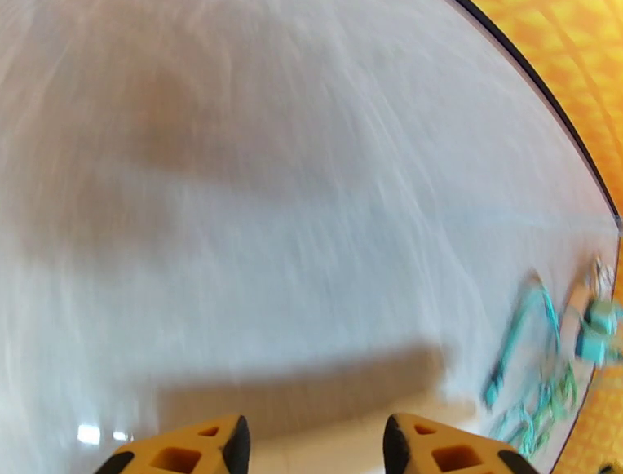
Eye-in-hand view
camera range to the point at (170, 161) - 135 millimeters
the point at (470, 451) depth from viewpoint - 62 millimeters
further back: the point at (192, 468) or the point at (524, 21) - the point at (524, 21)
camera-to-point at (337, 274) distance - 176 millimeters
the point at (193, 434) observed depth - 71 millimeters
